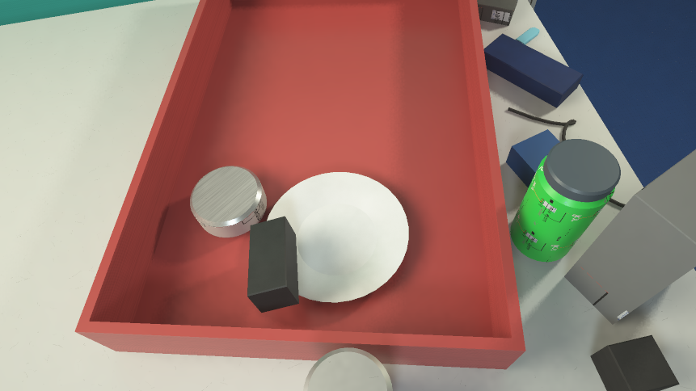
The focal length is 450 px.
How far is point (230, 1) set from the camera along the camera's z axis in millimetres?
772

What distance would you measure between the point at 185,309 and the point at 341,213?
0.665ft

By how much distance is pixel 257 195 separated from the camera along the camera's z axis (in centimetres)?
52.6

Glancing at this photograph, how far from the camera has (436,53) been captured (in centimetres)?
67.9

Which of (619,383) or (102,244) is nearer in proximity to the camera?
(619,383)

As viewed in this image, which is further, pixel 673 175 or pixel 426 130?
pixel 426 130

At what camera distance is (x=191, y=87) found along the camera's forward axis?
0.628 meters

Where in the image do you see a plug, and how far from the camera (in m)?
(528, 35), 0.678 m

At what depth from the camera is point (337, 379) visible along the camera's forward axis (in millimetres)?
332

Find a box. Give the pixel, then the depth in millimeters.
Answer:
(651,238), 353 millimeters

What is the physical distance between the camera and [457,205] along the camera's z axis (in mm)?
538

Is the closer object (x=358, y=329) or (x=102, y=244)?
(x=358, y=329)

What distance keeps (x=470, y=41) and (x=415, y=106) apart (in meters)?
0.114

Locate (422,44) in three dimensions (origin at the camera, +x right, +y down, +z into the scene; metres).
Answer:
(0.114, -0.230, 0.692)

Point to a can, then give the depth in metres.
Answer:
(228, 201), 0.524 metres

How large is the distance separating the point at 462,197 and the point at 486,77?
148 mm

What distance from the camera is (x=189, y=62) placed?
2.034 ft

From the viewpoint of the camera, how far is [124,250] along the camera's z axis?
1.557 ft

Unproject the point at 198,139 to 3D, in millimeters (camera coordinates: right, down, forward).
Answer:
(-205, -77, 625)

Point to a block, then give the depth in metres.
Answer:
[531,70], 0.613 metres

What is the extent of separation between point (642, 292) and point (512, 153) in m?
0.212
